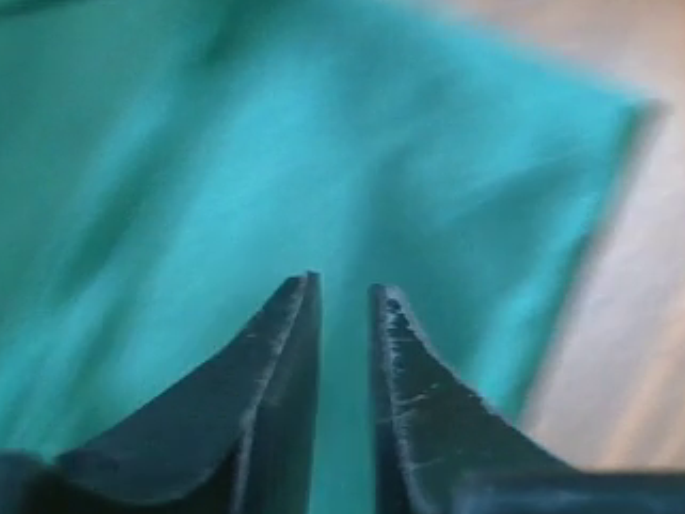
### Camera-to-spot at pixel 293,56 range? I need it in centimetres. Round it.
20 cm

### How far does the spot at pixel 658,468 lie from the point of view of this shot? I need it in centimetres. Round it.
22 cm

### Let me know the depth of the spot at pixel 269,274. I need it in centimetres. Round it.
21 cm

### I'd like the distance from the camera to the spot at pixel 301,116. I need it in centimetres. Round it.
20 cm

